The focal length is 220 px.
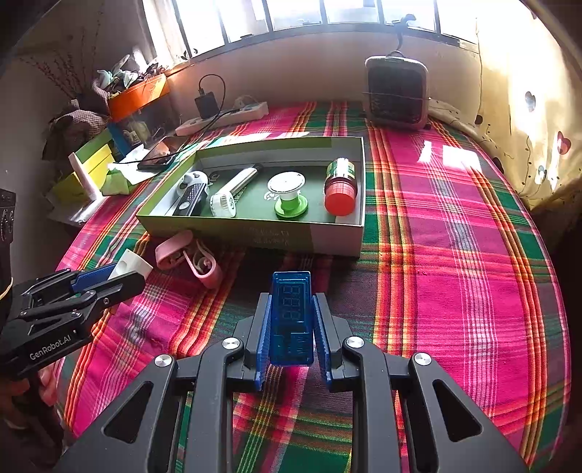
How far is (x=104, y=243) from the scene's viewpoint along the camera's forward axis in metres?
0.263

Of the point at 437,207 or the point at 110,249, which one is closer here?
the point at 437,207

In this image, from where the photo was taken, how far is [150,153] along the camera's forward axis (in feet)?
1.289

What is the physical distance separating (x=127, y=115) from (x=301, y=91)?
0.516 metres

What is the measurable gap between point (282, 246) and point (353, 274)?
0.062 m

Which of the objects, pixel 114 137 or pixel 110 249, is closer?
pixel 110 249

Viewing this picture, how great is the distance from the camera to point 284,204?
212mm

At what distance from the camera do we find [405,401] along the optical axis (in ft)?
0.188

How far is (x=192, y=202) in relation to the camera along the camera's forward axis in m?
0.225

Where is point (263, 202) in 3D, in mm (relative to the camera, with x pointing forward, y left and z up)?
(238, 28, 45)

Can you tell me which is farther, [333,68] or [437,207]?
[333,68]

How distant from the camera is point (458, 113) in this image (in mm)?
341

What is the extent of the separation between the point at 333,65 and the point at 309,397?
621 millimetres

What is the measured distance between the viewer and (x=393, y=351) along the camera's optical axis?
0.121m

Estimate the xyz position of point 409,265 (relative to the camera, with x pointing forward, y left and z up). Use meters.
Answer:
(0.159, -0.095, -0.017)

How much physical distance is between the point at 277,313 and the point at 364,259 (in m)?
0.089

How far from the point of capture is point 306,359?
10.4 cm

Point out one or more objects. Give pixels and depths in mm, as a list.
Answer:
- plaid cloth (454, 254): 155 mm
- pink case (189, 254): 189 mm
- green box (276, 233): 174 mm
- white charger (131, 263): 145 mm
- blue translucent meter (291, 316): 114 mm
